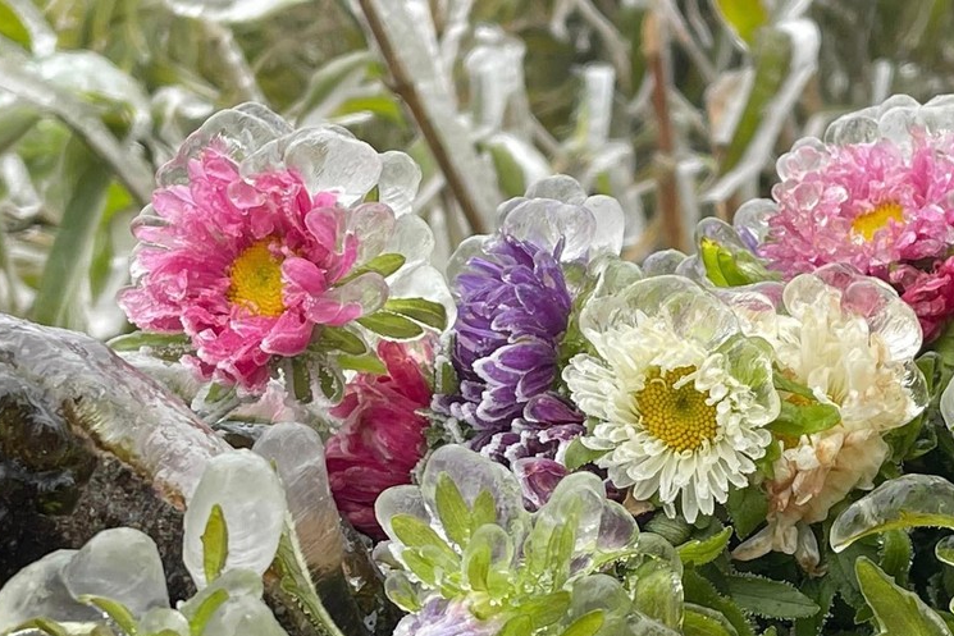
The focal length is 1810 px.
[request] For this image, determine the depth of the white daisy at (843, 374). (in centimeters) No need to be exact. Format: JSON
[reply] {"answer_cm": 33}
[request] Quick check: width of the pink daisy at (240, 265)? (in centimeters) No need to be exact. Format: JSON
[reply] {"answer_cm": 4}
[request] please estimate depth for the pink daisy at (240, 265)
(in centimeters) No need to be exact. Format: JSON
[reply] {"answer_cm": 33}
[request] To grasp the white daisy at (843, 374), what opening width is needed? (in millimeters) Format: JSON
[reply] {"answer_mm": 35}
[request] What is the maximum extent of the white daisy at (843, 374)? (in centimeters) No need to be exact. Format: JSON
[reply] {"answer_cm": 5}
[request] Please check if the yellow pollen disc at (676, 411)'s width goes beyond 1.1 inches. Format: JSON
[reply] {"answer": false}
